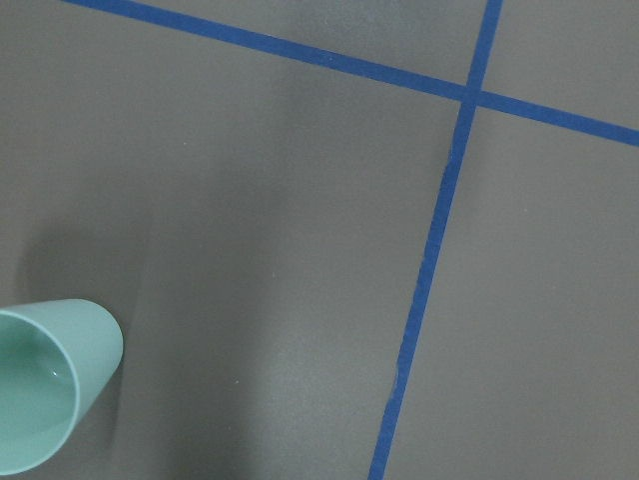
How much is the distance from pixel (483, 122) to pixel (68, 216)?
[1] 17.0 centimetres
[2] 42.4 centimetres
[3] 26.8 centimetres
3
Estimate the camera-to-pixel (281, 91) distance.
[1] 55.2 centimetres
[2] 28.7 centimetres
2
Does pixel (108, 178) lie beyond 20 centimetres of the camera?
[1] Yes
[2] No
1
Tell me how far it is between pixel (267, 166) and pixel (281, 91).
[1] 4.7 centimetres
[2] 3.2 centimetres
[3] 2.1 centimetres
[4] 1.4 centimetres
1
